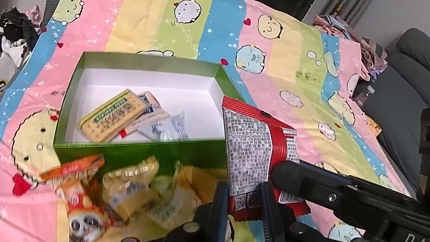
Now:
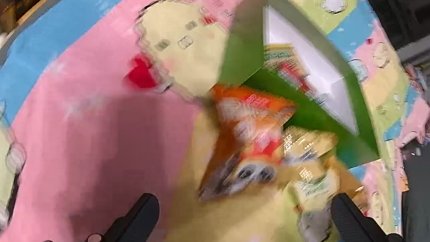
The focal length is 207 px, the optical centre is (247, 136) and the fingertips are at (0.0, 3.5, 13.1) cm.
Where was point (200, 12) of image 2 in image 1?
[49, 114]
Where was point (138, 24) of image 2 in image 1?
[11, 153]
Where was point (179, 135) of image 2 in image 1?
[49, 213]
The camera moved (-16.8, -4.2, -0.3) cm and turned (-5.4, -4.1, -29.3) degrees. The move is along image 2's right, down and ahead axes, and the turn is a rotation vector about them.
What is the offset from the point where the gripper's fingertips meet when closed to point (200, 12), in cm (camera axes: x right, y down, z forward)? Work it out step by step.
Match in image 1: (49, 114)
Lens distortion: too large to triangulate
Depth by eye ~ 21.3 cm
Right of the camera ~ -5.7 cm
Down from the camera ~ -14.9 cm
Offset = (right, down, depth) - fingertips = (-5.7, -14.9, 21.3) - (0.0, 3.5, 13.1) = (-5.7, -18.4, 8.2) cm
Between the fingers? no
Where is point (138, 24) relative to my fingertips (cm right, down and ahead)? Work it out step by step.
Match in image 1: (11, 153)
Lens distortion: too large to triangulate
Depth by eye ~ 14.7 cm
Right of the camera ~ -9.8 cm
Down from the camera ~ -10.1 cm
Offset = (right, down, depth) - fingertips = (-9.8, -10.1, 14.7) - (0.0, 3.5, 13.1) = (-9.8, -13.6, 1.6) cm
Between the fingers? no
